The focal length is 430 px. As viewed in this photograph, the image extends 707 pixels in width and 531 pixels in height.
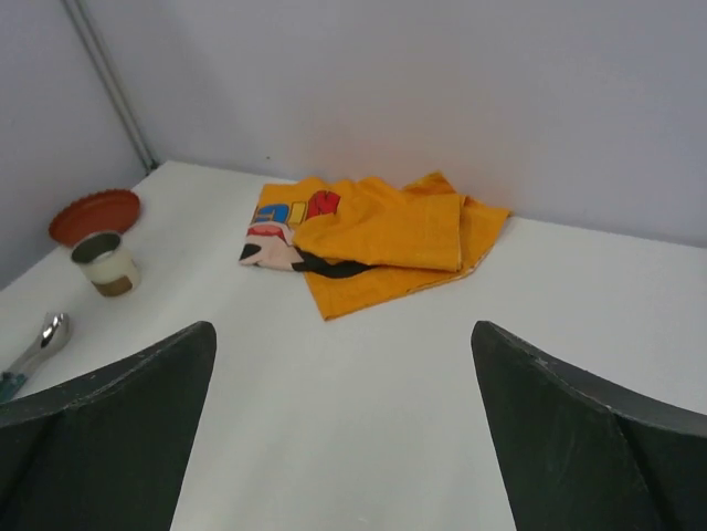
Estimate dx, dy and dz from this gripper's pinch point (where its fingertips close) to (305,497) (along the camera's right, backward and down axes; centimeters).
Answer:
(-4.6, -29.4, 21.4)

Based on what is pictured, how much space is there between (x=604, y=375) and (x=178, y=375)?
1.727 feet

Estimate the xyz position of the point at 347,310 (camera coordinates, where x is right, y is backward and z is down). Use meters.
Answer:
(-0.009, -0.615, 0.058)

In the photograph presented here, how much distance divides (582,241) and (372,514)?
0.502 meters

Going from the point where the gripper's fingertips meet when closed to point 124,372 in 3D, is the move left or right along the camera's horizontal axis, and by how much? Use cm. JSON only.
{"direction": "left", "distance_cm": 4.7}

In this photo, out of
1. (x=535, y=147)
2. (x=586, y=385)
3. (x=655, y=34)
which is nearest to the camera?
(x=586, y=385)

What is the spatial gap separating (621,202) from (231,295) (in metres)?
0.611

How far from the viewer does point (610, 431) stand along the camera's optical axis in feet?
0.236

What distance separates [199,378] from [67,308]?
69.1cm

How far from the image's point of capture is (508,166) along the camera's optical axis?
685 mm

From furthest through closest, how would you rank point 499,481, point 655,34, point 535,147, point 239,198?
point 239,198, point 535,147, point 655,34, point 499,481

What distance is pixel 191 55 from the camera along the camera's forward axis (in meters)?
0.779

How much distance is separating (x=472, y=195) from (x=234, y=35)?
0.481m

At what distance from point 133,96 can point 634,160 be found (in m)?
0.946

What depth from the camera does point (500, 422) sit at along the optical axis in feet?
0.399

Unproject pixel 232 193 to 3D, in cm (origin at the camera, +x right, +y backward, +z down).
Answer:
(-24.4, -87.3, -15.4)

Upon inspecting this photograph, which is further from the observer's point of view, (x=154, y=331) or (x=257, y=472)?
(x=154, y=331)

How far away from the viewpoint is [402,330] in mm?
582

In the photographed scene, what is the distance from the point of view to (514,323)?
0.570 meters

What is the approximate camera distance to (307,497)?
0.443 m

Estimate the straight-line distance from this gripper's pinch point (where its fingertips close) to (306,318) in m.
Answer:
0.472

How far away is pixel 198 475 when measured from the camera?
18.55 inches

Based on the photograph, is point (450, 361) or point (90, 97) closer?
point (450, 361)

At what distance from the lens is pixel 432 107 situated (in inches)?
26.30

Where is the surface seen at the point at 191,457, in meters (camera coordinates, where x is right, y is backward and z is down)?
(-0.183, -0.487, 0.213)

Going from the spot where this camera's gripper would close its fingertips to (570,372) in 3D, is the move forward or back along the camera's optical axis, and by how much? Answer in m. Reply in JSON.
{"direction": "back", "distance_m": 0.051}

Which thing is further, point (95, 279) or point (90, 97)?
point (90, 97)
